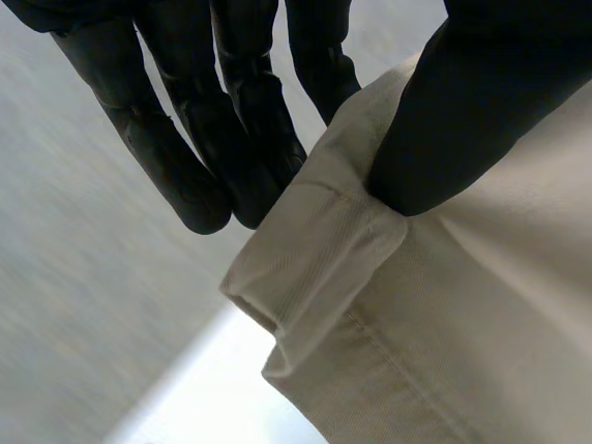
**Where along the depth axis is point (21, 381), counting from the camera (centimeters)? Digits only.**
52.2

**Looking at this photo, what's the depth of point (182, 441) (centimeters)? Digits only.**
48.6

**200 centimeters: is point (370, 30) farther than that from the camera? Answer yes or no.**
No.

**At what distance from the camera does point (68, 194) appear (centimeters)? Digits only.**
53.5

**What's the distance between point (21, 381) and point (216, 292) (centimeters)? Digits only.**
28.0

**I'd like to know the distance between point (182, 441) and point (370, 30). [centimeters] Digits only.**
74.1

